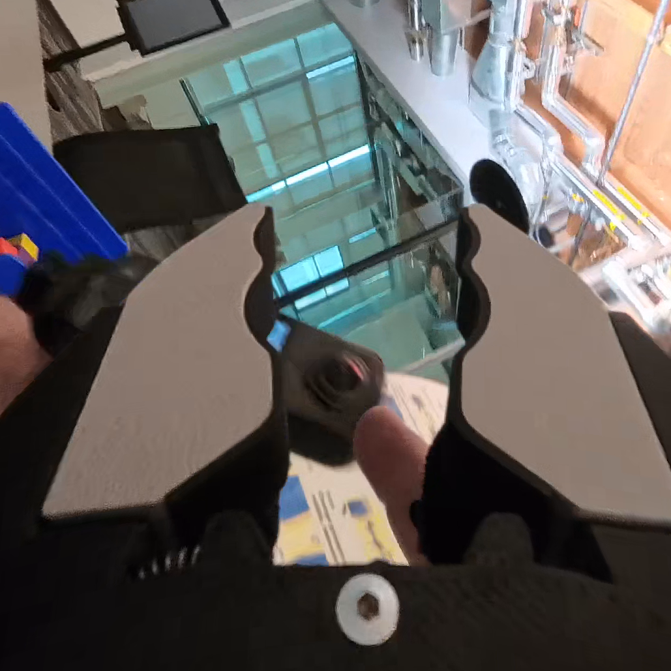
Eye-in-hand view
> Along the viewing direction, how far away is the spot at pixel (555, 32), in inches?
about 112.4 inches
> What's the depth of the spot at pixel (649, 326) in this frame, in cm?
about 264.1 centimeters
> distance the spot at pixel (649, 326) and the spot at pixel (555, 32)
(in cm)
about 183.9 centimeters
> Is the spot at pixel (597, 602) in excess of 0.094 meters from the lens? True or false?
false
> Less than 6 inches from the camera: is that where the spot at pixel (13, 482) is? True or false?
true
